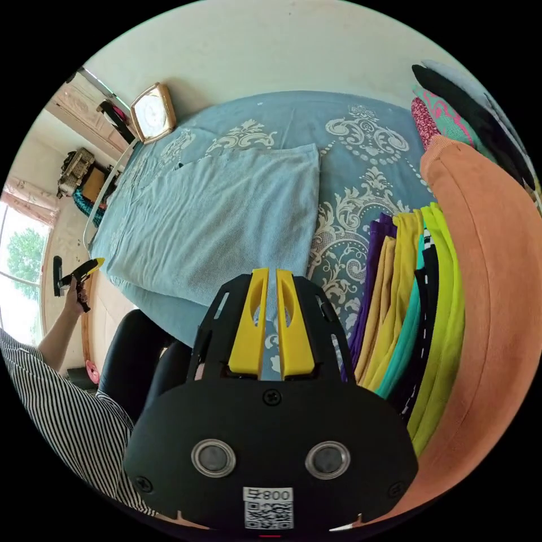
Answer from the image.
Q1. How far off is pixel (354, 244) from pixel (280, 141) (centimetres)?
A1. 38.4

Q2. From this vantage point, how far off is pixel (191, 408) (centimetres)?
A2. 3.9

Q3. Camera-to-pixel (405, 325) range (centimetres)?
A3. 15.4

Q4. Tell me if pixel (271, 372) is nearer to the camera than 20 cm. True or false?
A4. false

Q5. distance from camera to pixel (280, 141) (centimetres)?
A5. 38.0

